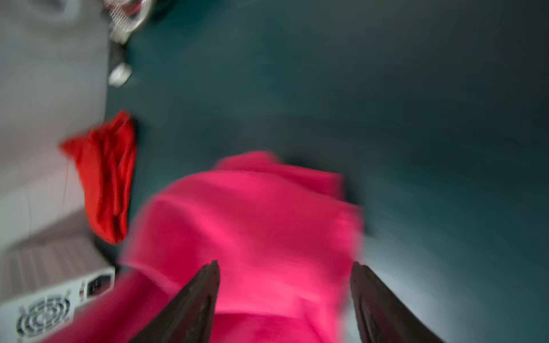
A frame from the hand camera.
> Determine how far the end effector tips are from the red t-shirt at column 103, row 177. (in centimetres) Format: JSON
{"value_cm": 43.6}
